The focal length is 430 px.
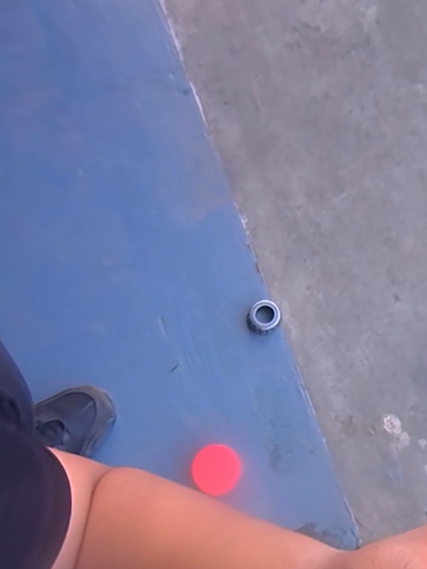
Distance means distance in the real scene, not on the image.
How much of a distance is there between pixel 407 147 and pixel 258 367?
50.3 centimetres

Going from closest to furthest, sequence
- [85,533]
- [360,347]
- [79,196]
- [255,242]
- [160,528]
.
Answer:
1. [160,528]
2. [85,533]
3. [360,347]
4. [255,242]
5. [79,196]

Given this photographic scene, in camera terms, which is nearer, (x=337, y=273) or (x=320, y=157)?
(x=337, y=273)

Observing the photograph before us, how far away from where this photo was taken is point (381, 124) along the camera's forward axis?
2.707ft

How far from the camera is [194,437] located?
0.65 metres

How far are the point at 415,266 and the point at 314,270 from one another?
0.17 meters

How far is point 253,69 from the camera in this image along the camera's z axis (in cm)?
90.5

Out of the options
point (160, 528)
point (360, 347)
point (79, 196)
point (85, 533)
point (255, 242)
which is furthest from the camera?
point (79, 196)

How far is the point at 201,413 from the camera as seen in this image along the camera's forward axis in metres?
0.66

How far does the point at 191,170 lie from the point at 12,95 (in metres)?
0.40

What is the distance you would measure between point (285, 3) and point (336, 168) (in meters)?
0.42

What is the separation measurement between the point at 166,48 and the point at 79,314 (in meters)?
0.55

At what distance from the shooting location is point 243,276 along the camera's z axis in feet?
2.37

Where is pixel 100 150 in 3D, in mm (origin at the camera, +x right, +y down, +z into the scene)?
(-208, -249, 870)

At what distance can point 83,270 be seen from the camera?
77.7 centimetres

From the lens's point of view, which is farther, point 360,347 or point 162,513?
point 360,347

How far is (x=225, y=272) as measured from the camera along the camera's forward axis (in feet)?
2.40

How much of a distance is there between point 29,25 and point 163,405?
860 millimetres

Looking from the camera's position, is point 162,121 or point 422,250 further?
point 162,121

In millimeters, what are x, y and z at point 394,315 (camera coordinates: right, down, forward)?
(299, 52, 678)

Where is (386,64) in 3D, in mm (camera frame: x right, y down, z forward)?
(353, -441, 876)

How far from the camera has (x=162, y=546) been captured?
0.22m

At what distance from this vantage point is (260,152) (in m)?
0.82
